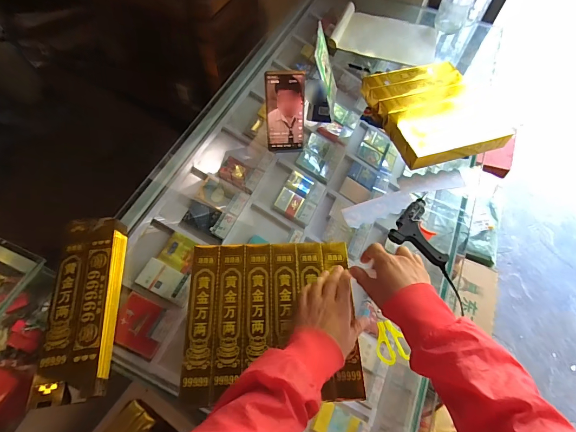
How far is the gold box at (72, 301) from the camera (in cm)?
52.5
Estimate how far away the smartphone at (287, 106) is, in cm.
65.2
